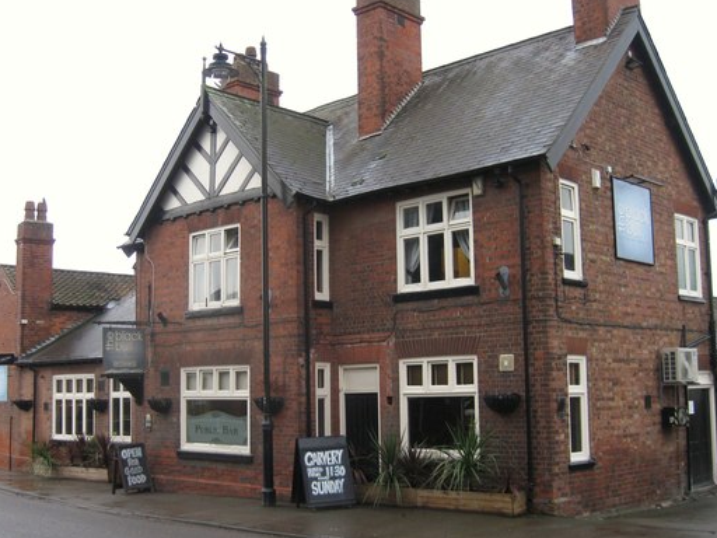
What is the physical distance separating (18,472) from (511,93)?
1851 centimetres

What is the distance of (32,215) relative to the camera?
29.6 metres

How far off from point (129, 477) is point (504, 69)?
12257mm

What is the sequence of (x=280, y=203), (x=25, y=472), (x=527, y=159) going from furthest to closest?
(x=25, y=472)
(x=280, y=203)
(x=527, y=159)

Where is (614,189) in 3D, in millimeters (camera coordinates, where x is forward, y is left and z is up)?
(17482, -4927, 1525)

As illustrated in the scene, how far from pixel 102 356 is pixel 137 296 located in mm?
1741

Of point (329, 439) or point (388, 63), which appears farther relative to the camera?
point (388, 63)

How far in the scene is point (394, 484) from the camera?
1629 cm

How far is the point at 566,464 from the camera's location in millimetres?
15084

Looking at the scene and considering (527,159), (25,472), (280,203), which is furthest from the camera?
(25,472)

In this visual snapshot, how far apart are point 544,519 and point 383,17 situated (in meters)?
11.8

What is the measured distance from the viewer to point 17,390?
1107 inches

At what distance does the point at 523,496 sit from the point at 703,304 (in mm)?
7824

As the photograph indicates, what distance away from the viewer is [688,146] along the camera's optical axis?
20.0 m

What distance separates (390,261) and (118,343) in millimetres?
7356

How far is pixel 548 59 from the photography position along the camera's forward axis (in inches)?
733

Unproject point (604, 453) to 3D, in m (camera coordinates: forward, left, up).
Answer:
(16.19, -4.41, -3.31)

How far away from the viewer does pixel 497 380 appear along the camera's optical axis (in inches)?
619

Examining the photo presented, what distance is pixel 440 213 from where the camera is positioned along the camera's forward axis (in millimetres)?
17175

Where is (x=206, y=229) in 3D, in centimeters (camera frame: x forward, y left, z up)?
(2032, 346, 91)

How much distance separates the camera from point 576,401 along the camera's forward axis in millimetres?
15941

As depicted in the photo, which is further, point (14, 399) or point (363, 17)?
point (14, 399)

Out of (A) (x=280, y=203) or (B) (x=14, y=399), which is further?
(B) (x=14, y=399)
